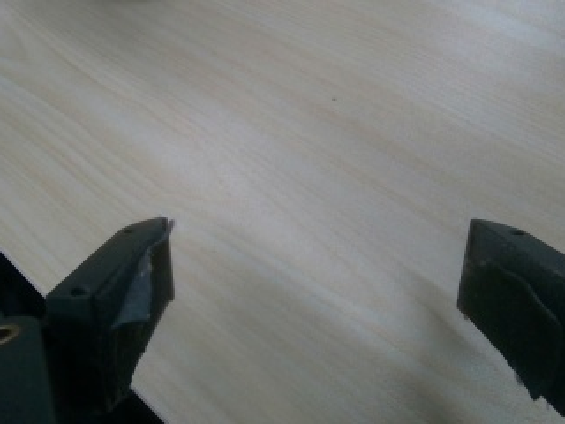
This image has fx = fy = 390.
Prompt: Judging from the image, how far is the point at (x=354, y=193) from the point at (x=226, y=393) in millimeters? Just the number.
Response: 76

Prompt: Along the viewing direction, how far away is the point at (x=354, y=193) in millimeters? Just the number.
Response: 134

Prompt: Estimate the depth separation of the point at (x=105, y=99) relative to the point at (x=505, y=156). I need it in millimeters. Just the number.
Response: 31

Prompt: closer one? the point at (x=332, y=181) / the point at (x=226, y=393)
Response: point at (x=226, y=393)

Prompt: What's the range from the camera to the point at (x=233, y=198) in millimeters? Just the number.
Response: 138

